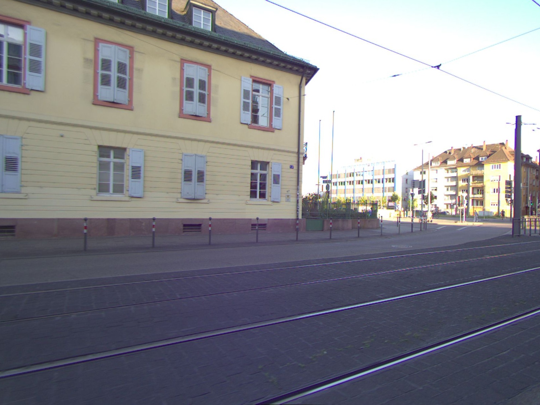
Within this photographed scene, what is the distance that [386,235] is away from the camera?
55.4 ft

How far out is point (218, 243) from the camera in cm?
1246

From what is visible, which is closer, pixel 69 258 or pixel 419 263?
pixel 419 263

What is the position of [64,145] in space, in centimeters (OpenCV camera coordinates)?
(-809, -217, 1361)

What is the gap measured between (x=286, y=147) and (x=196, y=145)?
497cm

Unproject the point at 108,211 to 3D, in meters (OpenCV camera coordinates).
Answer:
(-6.75, 0.37, 14.35)

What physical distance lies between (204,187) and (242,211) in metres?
2.28

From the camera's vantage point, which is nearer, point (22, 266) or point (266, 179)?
point (22, 266)

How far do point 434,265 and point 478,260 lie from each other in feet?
5.61

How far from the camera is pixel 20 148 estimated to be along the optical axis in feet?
42.5

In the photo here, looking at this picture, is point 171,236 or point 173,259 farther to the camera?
point 171,236

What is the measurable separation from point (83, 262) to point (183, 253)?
2616mm

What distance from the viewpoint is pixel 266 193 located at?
17934 mm

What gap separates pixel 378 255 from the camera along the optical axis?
962cm

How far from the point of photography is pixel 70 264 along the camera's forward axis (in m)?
8.34

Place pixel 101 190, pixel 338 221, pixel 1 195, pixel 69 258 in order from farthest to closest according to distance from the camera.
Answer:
pixel 338 221
pixel 101 190
pixel 1 195
pixel 69 258

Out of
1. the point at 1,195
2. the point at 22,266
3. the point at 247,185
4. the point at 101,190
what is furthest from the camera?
the point at 247,185

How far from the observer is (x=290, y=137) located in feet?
60.8

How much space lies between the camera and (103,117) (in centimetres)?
1420

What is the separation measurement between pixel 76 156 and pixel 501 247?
16.6m

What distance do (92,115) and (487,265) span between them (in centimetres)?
1481

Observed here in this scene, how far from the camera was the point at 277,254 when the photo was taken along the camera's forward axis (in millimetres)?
10096

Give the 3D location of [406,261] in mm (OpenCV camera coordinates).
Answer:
(3587, 1479, 8520)
